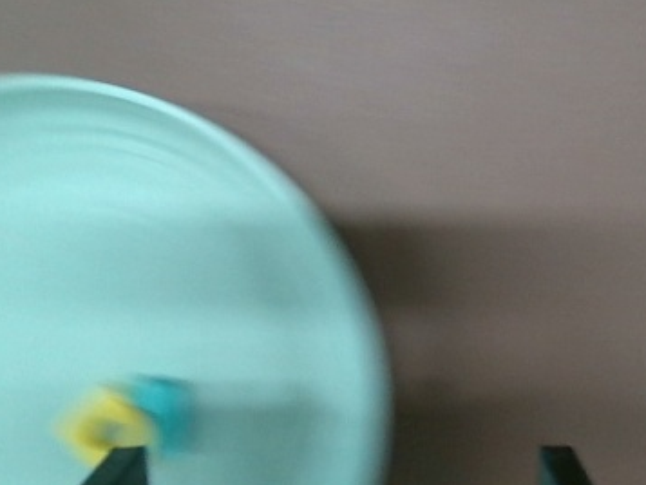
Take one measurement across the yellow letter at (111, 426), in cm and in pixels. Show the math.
Actual size: about 2.3 cm
Endpoints: (77, 455), (134, 407)
Size in pixels = sqrt((134 - 77)^2 + (455 - 407)^2) = 75 px
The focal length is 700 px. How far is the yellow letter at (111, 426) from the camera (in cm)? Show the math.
Depth = focal length * actual size / size in pixels = 700 * 2.3 / 75 = 21.5 cm
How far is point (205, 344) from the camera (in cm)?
22.2
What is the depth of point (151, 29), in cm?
22.5
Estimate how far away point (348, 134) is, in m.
0.229
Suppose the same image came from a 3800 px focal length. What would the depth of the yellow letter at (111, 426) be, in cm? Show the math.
Depth = focal length * actual size / size in pixels = 3800 * 2.3 / 75 = 116.5 cm
